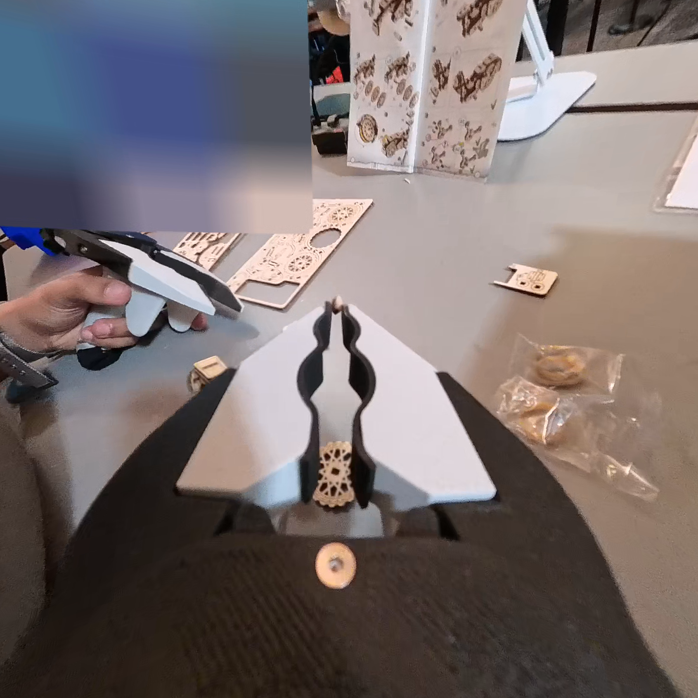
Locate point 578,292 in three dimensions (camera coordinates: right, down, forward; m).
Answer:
(0.140, -0.035, 0.208)

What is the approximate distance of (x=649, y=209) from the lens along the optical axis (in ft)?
0.764

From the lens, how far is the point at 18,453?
0.219 meters

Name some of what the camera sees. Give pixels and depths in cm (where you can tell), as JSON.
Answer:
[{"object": "gear", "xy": [334, 475], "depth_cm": 17.6}, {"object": "sub-assembly", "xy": [207, 370]}, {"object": "instruction booklet", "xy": [426, 68], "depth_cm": 30.7}, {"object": "small wooden peg", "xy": [338, 300]}]

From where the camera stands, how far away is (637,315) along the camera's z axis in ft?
0.617

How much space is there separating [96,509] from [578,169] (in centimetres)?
37.7

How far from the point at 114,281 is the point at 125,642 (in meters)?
0.262

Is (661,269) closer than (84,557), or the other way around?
(84,557)

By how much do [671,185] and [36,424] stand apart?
528 mm

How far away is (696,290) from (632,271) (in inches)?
1.18

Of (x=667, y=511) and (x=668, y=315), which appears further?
(x=668, y=315)

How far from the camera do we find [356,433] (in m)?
0.077

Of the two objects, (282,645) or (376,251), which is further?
(376,251)

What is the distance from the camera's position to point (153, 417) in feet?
0.793

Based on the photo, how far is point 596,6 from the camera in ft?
6.063

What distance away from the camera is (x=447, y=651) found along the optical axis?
0.044m

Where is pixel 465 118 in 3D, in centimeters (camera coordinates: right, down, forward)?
(10.6, -21.2, 30.1)

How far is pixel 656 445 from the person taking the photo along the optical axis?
0.488 feet
